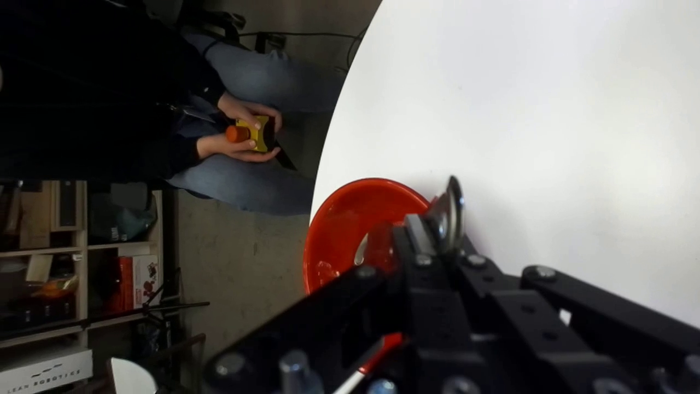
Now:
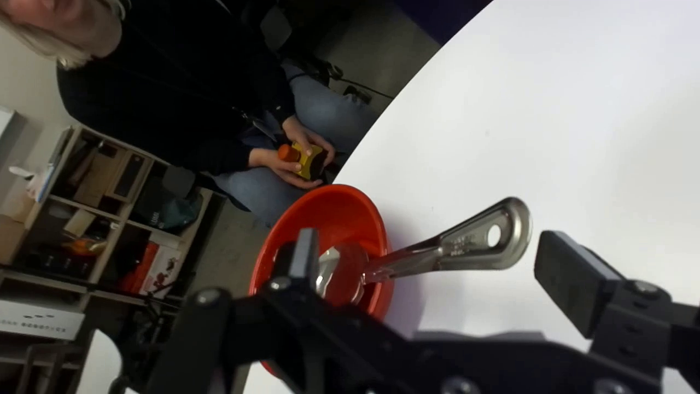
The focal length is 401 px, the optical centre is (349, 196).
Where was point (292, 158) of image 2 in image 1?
[243, 137]
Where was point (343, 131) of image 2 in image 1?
[284, 91]
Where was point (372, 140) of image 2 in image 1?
[342, 116]
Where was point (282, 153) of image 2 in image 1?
[231, 136]
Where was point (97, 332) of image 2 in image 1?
[113, 360]
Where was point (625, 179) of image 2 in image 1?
[603, 105]
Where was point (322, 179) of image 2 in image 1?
[279, 146]
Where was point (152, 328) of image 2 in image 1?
[162, 333]
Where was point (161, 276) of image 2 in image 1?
[147, 284]
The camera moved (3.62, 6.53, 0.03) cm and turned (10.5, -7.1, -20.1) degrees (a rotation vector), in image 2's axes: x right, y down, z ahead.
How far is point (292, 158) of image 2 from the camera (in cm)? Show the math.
Same point in image 1: (243, 137)
Lens distortion: small
Corrected for the turn = (243, 137) rotated by (-10.5, 7.1, 20.1) degrees = (308, 187)
Shift in y = 187 - 158 = 29 px
Pixels from centre = 187 - 196 = -9 px
Depth = (focal length * move down - pixels from centre * move ahead) / shift = (401 * 6.53 - (-9) * 0.03) / 29 = (2618.53 - (-0.27)) / 29 = 2618.8 / 29 = 90.3 cm
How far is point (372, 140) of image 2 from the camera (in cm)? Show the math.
Same point in image 1: (342, 116)
Lens distortion: small
Corrected for the turn = (342, 116) rotated by (-10.5, 7.1, 20.1) degrees = (406, 200)
Shift in y = 200 - 140 = 60 px
Pixels from centre = 200 - 196 = 4 px
Depth = (focal length * move down - pixels from centre * move ahead) / shift = (401 * 6.53 - 4 * 0.03) / 60 = (2618.53 - 0.12) / 60 = 2618.41 / 60 = 43.6 cm
